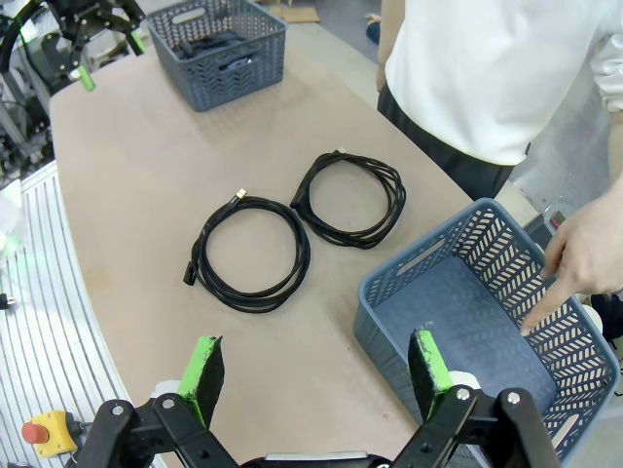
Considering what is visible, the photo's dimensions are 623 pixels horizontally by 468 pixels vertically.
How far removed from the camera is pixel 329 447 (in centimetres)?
37.0

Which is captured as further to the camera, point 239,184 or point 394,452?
point 239,184

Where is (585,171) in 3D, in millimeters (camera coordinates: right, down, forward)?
(1191, -313, 1185)

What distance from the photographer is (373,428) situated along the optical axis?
0.38m

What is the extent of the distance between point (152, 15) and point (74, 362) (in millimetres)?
754

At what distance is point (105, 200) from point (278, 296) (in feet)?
1.15

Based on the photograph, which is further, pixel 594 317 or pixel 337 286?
pixel 594 317

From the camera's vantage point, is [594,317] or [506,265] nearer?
[506,265]

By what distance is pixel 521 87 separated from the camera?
0.43 m

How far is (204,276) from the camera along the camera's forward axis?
0.46 meters

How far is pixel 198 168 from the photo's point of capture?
56.3 centimetres

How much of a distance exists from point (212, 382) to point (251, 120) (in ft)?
1.89

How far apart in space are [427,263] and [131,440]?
0.43m

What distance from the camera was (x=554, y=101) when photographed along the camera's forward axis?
435mm

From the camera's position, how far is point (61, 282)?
0.60m

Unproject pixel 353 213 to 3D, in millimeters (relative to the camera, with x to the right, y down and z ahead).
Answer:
(64, -45, 530)

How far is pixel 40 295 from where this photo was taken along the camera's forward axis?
583 mm

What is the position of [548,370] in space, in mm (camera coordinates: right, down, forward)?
(343, 185, 407)

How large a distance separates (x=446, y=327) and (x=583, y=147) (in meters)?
1.30

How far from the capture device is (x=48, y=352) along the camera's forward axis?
20.82 inches

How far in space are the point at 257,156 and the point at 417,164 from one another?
0.28m

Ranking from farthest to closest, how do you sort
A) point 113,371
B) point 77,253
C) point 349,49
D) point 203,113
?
point 349,49, point 203,113, point 113,371, point 77,253

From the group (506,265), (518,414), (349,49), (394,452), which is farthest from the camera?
(349,49)
